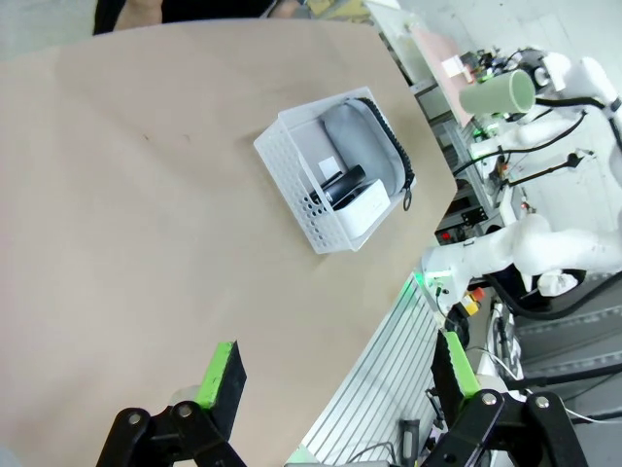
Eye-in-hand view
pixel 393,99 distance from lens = 87.9 cm.
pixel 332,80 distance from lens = 69.3 cm.
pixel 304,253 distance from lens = 51.5 cm.
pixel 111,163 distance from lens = 33.9 cm.
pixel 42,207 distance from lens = 27.6 cm.
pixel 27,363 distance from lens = 23.3 cm.
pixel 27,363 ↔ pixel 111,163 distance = 22.6 cm.
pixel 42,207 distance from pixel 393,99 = 84.6 cm.
